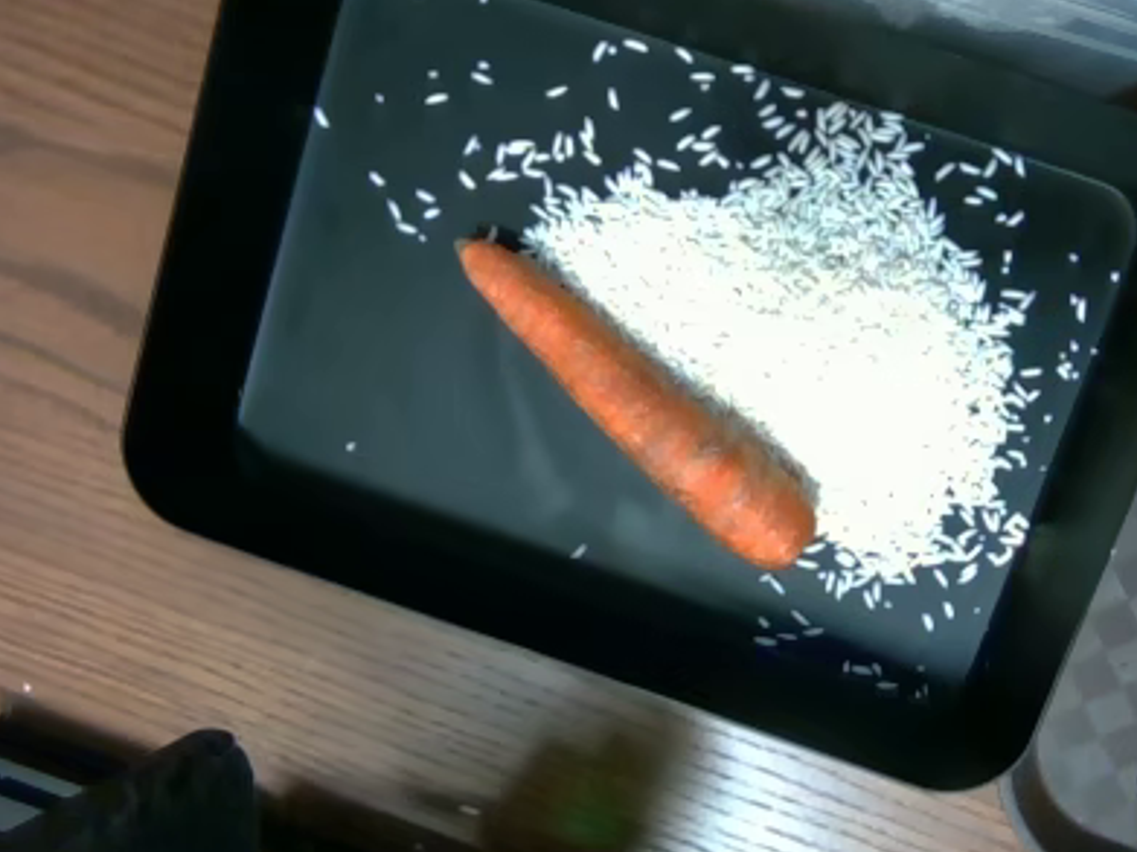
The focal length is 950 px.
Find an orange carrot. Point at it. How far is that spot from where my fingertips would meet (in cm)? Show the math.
Where the fingertips would meet: pixel (683, 778), depth ≈ 9.5 cm
Orange carrot: pixel (632, 437), depth ≈ 27.1 cm
Ahead = object depth - fingertip depth = 27.1 - 9.5 = 17.6 cm
Right of the fingertips ≈ -1.6 cm
Down from the fingertips ≈ -3.5 cm
Total distance = √(ahead² + right² + down²) = √(17.6² + (-1.6)² + (-3.5)²) = 18.0 cm
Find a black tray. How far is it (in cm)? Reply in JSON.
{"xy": [382, 268], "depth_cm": 29.3}
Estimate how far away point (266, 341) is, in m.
0.299
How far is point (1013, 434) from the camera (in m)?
0.282
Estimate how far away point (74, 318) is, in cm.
30.6
